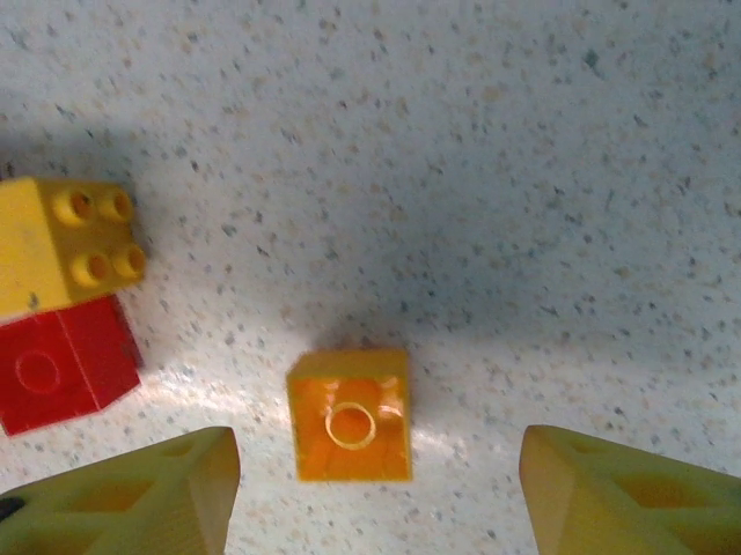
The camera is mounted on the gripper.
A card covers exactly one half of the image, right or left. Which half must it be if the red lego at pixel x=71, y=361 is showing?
right
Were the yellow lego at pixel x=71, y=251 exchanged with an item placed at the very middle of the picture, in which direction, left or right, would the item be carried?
left
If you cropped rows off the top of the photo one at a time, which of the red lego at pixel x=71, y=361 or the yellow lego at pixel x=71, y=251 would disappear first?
the yellow lego
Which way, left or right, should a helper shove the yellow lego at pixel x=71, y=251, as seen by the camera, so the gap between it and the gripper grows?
left
